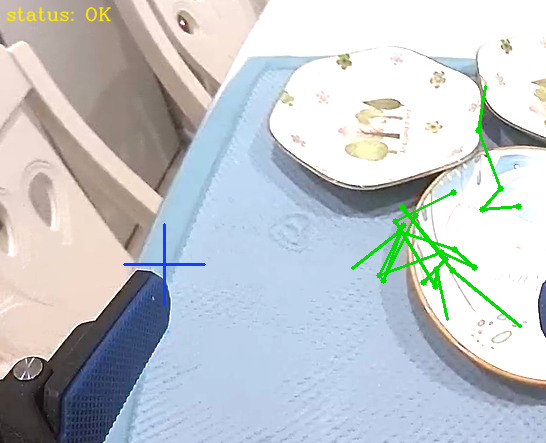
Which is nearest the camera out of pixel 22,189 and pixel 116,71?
Pixel 22,189.
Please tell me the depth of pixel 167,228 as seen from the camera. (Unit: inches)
Around 13.5 inches.
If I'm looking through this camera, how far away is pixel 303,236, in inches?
Around 12.6 inches.
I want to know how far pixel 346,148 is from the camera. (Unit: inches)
Around 14.2 inches.
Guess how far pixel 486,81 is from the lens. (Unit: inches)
Around 14.0 inches.
